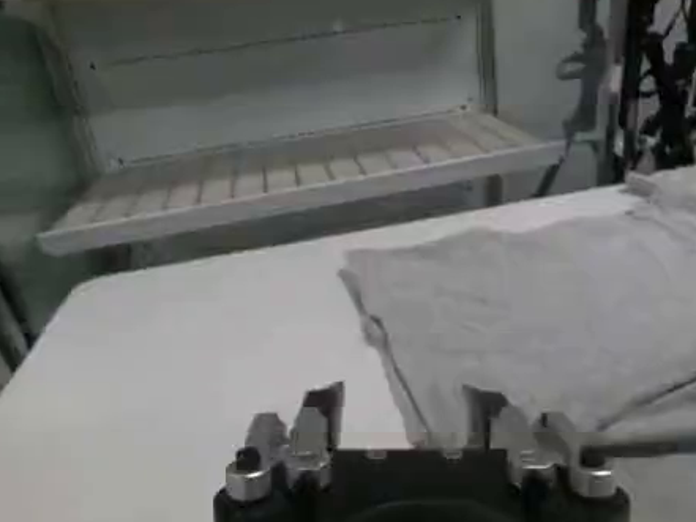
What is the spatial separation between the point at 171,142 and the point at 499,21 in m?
0.784

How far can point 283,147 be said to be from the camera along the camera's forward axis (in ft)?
3.828

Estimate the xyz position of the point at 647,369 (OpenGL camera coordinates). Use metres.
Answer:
(0.175, -0.063, -0.293)

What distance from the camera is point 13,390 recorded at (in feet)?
1.191

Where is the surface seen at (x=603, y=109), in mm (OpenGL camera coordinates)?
(411, 243, -821)

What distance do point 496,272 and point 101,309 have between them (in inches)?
13.18

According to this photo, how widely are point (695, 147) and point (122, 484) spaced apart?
4.326ft

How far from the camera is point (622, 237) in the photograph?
44.5 cm

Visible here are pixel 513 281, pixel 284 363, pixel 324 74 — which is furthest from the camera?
pixel 324 74

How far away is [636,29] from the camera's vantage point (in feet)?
3.344

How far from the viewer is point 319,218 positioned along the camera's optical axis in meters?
1.263

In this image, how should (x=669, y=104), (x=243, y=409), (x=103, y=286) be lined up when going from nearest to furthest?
1. (x=243, y=409)
2. (x=103, y=286)
3. (x=669, y=104)

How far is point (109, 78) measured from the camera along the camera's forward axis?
1107mm

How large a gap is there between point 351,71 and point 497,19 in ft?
1.157

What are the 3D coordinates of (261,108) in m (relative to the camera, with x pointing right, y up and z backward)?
(-0.192, 0.340, -1.180)

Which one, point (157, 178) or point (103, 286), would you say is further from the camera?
point (157, 178)

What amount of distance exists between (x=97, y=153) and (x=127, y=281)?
0.775 meters

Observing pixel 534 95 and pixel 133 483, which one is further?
pixel 534 95

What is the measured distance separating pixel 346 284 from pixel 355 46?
34.56 inches

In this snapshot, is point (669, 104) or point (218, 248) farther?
point (218, 248)

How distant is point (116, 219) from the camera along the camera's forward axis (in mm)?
876

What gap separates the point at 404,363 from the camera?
332 mm

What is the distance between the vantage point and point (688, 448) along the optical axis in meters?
0.241
